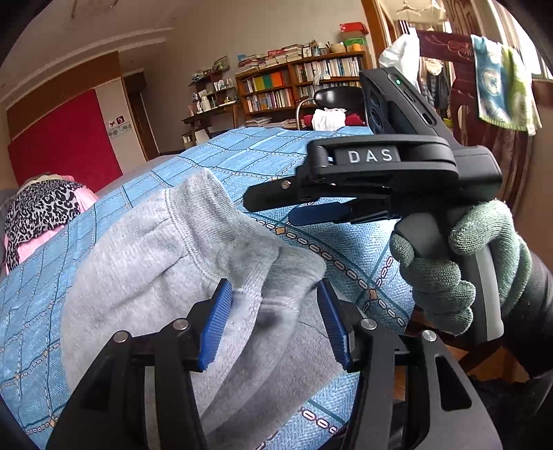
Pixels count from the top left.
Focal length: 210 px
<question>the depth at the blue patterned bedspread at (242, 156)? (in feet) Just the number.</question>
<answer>1.9</answer>
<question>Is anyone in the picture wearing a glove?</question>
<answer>Yes, a grey-green one.</answer>
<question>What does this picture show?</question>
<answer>A gloved hand holds a black gripper device over crumpled grey fabric on a blue patterned bed, with bookshelves against the far wall.</answer>
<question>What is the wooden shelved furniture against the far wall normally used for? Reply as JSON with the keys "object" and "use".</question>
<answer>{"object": "bookcase", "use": "storing and displaying books"}</answer>
